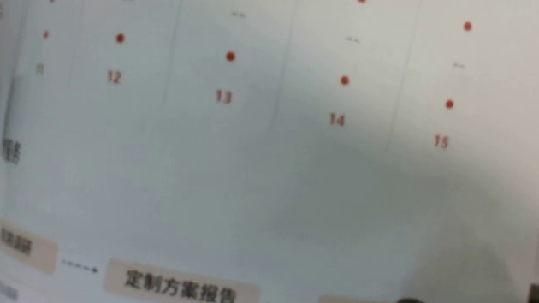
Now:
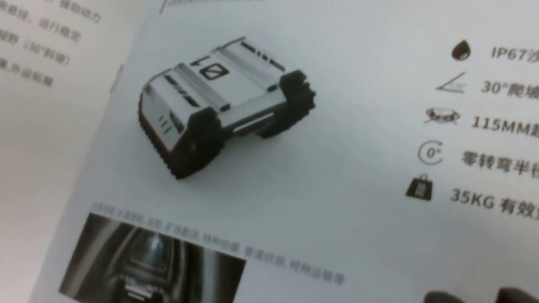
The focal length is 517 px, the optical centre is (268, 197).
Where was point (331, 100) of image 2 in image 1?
out of view
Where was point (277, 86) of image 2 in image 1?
out of view
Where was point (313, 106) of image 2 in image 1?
out of view
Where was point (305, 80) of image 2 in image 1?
out of view
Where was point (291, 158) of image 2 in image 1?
out of view
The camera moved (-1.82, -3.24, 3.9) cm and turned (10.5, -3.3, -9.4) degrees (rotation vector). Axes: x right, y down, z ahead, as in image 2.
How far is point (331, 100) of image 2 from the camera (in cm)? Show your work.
In image 1: out of view, so can't triangulate
Depth by eye ≈ 13.5 cm
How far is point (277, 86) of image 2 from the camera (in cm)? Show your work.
In image 1: out of view, so can't triangulate
Depth by eye ≈ 14.0 cm
